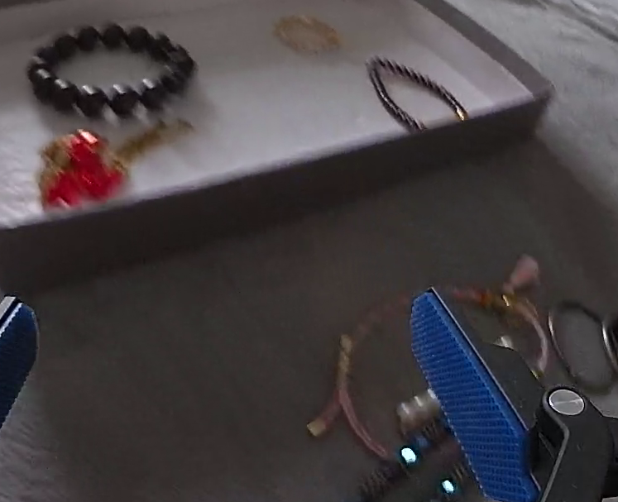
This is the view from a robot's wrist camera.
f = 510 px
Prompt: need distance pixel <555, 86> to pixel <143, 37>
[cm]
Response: The distance is about 28.5 centimeters.

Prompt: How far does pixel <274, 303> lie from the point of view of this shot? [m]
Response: The depth is 0.178 meters.

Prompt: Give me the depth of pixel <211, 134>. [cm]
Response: 22.9 centimeters.

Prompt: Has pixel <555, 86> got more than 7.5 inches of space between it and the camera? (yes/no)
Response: Yes.

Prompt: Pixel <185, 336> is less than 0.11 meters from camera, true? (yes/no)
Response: No.

